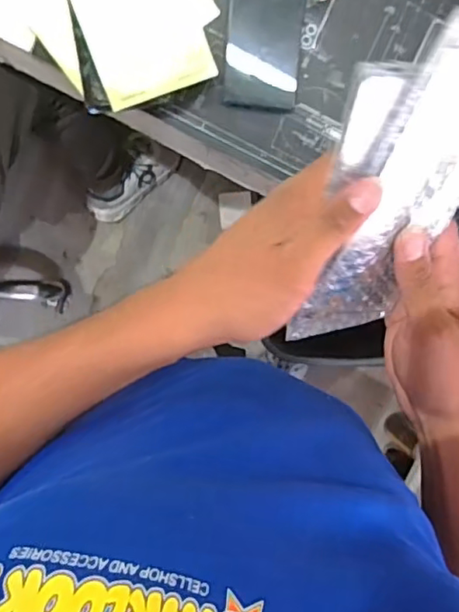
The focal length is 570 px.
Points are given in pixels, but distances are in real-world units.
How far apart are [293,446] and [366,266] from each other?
116mm

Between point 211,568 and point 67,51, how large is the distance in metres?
0.530

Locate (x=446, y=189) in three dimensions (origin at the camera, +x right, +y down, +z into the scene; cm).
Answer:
(13.1, -6.9, 33.9)

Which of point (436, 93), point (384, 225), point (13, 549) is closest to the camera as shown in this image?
point (13, 549)

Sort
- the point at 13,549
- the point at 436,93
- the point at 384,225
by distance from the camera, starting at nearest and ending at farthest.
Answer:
the point at 13,549 → the point at 436,93 → the point at 384,225

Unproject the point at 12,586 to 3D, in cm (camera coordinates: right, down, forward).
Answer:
(-6.2, 8.2, 16.4)

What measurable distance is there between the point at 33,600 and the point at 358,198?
9.36 inches

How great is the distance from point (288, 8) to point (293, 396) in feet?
1.285

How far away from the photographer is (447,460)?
1.193 feet

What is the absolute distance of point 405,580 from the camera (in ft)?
0.722

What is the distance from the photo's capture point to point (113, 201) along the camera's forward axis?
4.151ft

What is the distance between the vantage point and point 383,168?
0.306 metres

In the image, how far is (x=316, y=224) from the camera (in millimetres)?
302

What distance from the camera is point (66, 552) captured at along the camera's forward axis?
17.6cm

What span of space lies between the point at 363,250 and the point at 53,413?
7.83 inches

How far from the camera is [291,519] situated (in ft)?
0.755

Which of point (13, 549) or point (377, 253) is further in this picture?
point (377, 253)

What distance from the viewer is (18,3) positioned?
56.6cm

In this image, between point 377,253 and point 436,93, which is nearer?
point 436,93

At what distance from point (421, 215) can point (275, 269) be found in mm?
109

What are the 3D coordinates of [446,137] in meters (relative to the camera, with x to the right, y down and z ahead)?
(0.118, -0.090, 0.308)

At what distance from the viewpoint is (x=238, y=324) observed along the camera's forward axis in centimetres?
31.5
